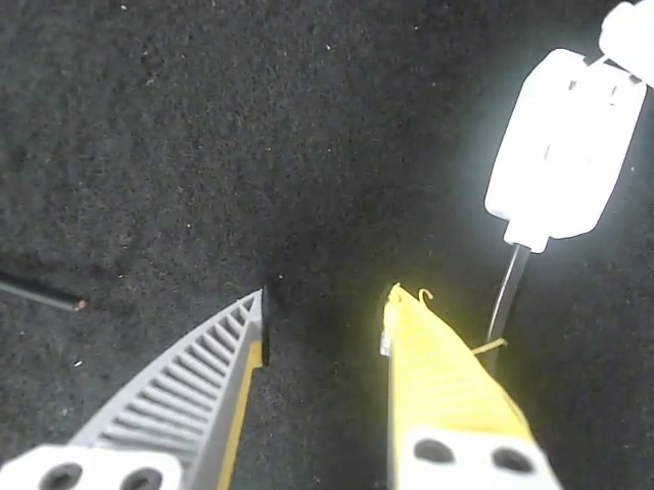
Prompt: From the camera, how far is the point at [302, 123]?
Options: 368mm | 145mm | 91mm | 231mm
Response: 145mm

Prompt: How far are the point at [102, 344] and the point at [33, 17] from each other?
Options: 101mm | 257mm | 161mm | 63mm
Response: 101mm

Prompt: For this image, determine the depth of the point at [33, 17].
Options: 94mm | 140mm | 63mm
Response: 140mm

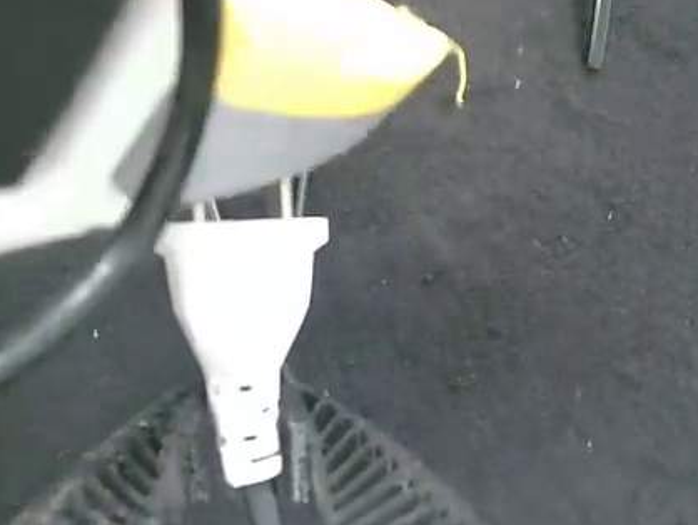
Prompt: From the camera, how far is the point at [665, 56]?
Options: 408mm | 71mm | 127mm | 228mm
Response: 228mm

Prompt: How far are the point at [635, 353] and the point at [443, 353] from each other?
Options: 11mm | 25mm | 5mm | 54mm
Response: 54mm

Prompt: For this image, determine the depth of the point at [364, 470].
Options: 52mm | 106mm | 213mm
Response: 106mm

